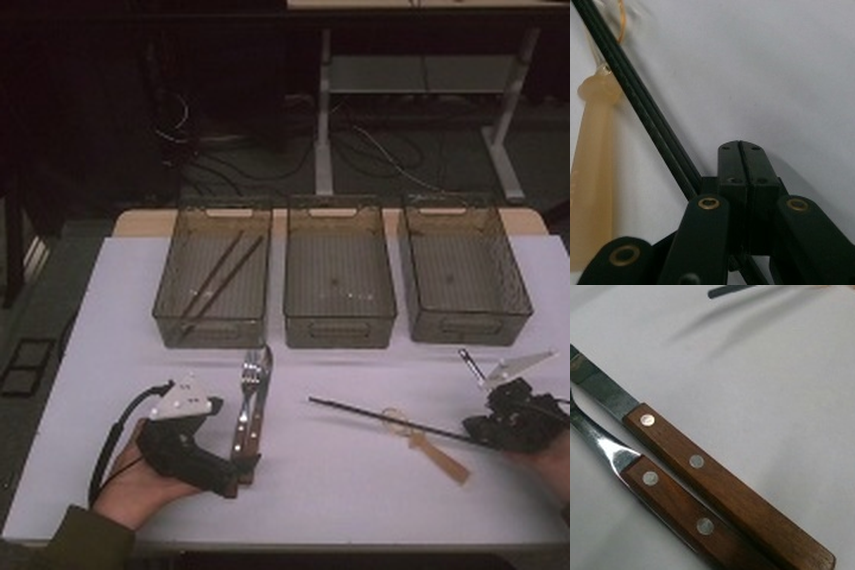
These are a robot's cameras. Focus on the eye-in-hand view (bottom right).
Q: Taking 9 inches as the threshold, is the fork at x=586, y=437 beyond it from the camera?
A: No
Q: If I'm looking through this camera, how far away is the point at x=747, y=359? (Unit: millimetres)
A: 184 millimetres
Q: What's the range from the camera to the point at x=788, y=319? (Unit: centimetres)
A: 21.2 centimetres
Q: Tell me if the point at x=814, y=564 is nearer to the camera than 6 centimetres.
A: No
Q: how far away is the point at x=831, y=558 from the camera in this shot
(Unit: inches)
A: 4.8 inches
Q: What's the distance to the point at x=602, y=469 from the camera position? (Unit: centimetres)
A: 13.2 centimetres
